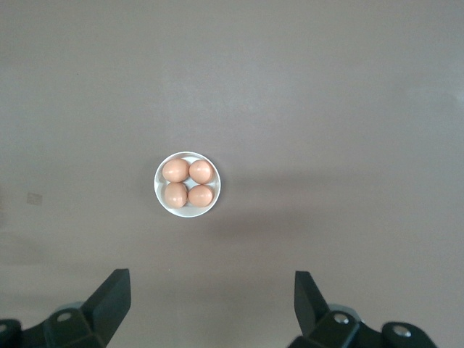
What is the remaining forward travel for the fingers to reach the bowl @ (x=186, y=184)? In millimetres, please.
371
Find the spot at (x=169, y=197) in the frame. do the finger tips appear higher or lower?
lower
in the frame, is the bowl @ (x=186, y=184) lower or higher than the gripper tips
higher
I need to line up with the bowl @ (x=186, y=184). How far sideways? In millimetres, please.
left: 75
